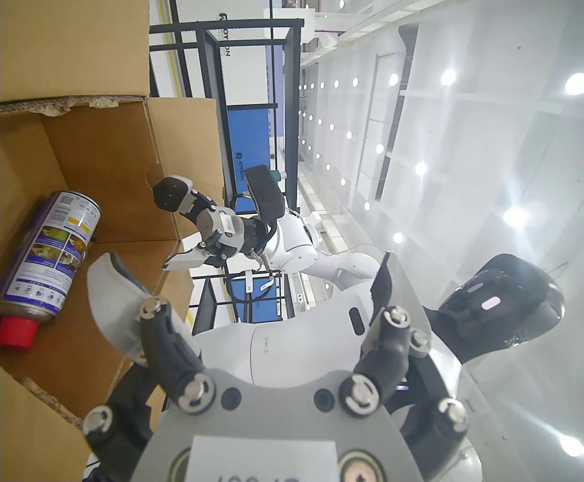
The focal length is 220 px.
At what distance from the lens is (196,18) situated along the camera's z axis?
2.11 meters

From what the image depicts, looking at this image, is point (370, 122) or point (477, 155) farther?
point (370, 122)

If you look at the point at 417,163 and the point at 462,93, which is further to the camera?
the point at 417,163

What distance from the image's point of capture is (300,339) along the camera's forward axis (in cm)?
52.4

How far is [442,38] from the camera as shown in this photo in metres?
3.28

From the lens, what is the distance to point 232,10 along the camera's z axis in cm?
212.0

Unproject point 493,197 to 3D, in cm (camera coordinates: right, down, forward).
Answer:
(324.4, -72.1, 310.6)

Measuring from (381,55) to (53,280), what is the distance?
6213 mm

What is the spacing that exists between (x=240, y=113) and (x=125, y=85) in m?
2.89

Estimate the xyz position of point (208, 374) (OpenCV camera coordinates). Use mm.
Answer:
(-20, 37, 61)

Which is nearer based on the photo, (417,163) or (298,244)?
(298,244)

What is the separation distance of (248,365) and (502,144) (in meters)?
4.42

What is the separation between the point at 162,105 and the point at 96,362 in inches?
12.77

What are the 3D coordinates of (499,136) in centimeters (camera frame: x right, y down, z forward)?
(319.7, -157.3, 291.5)

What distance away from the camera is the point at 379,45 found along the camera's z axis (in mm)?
4315

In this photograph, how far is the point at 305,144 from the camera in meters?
7.10

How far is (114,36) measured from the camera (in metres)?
0.18

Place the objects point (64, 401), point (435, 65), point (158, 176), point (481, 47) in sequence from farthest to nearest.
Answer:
point (435, 65)
point (481, 47)
point (158, 176)
point (64, 401)

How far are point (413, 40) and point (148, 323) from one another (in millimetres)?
5921

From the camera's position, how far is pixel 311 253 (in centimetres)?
39.4

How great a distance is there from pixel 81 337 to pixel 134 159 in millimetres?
247

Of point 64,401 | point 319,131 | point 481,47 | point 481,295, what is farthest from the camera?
point 319,131

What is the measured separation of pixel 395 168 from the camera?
461.1cm
